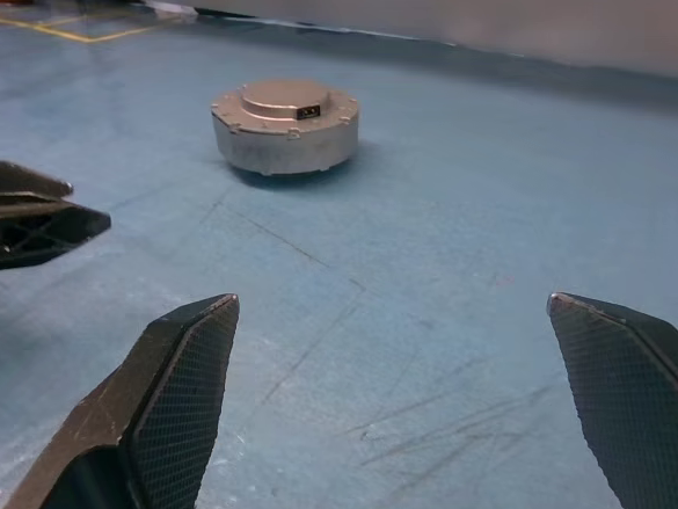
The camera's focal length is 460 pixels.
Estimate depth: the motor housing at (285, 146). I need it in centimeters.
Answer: 29.2 centimeters
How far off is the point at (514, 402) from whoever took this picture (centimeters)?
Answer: 16.8 centimeters
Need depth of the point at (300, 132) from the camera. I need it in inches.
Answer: 11.3 inches
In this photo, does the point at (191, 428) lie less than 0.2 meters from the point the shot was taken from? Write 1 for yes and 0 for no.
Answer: 1
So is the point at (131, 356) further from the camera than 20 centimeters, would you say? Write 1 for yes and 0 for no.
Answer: 0
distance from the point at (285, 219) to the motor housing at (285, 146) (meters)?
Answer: 0.049 meters
